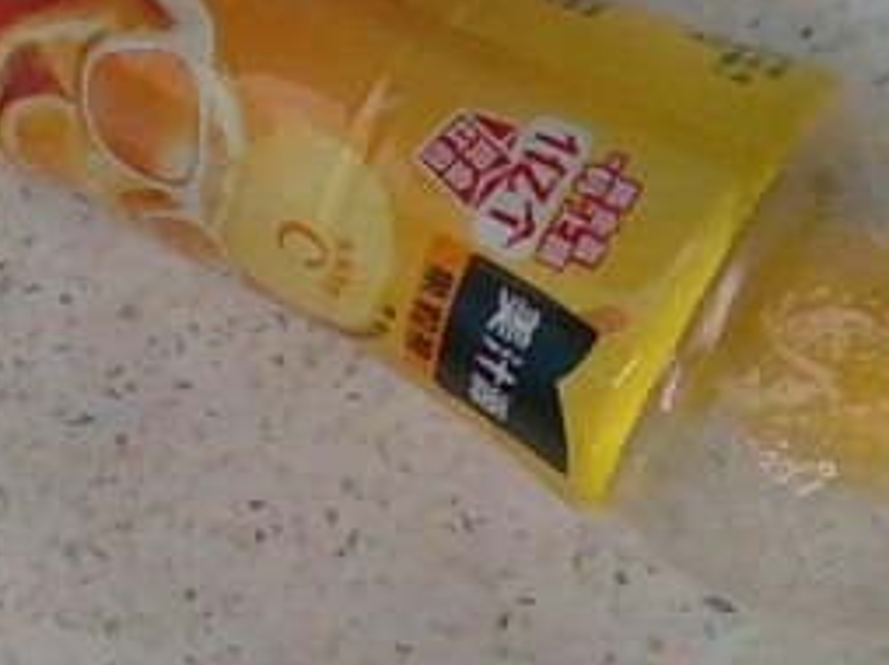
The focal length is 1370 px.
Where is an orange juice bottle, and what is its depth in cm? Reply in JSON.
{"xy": [775, 316], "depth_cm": 14.7}
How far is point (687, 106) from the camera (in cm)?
15.5
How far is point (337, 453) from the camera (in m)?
0.232
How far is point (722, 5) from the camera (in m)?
0.208
